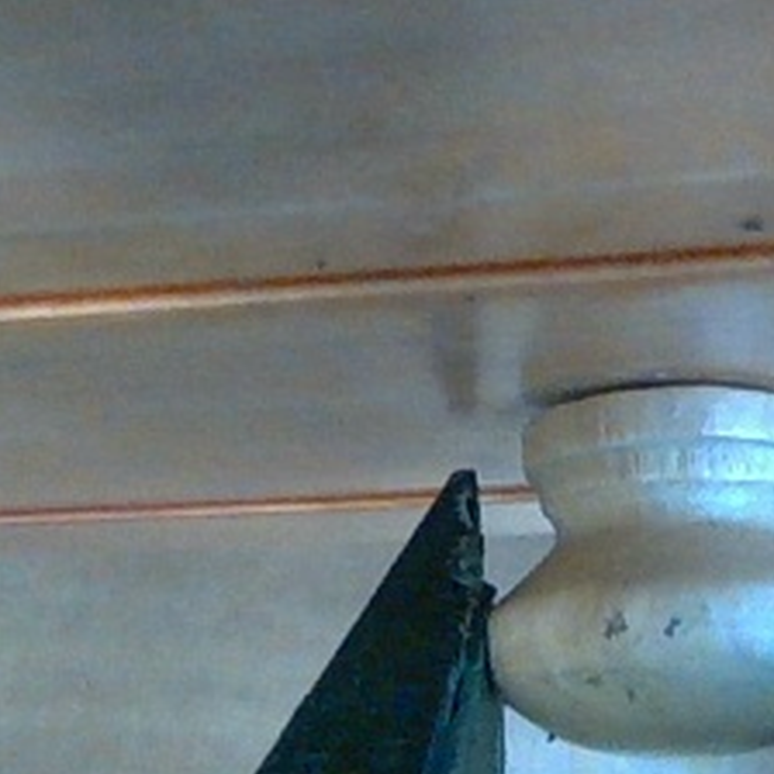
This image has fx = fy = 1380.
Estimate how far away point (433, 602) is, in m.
0.08
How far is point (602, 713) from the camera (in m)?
0.08
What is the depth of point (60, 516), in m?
0.12
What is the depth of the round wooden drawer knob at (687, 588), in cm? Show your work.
Physical size: about 2.1 cm
Endpoints: (687, 381), (687, 754)
Apparent size = 754 - 381 = 373 px
Depth = focal length * physical size / apparent size = 1380 * 2.1 / 373 = 7.8 cm
